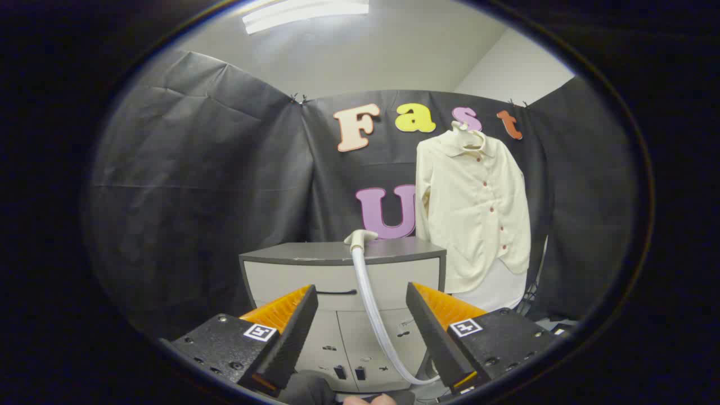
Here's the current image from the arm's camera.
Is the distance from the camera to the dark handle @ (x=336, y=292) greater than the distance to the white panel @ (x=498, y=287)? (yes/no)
No.
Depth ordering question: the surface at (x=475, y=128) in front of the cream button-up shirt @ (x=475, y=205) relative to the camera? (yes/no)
No.
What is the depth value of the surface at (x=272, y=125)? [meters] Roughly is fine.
About 0.72 meters.
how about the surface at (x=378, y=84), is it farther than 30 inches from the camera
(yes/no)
Yes.
